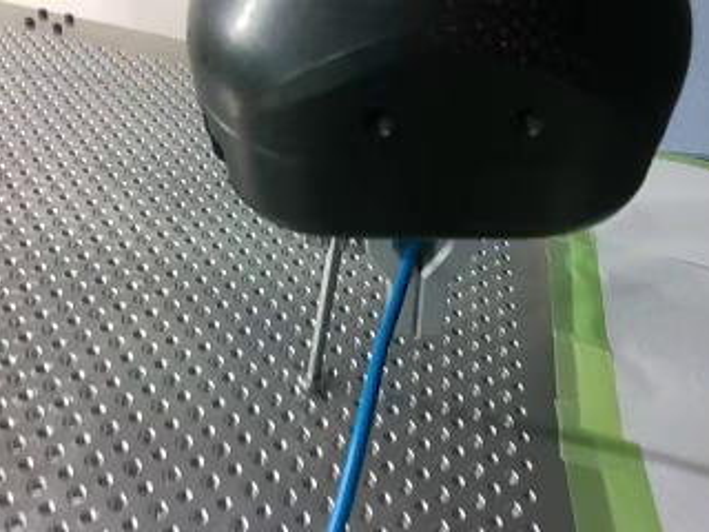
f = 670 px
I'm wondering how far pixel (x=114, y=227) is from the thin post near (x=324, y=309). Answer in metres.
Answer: About 0.209 m
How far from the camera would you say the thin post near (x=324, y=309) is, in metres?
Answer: About 0.366 m
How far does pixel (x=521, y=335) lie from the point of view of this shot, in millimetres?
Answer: About 471 mm
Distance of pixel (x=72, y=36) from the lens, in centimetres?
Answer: About 72.7 cm
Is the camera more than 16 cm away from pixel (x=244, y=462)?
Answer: Yes
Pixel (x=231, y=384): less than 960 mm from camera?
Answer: Yes
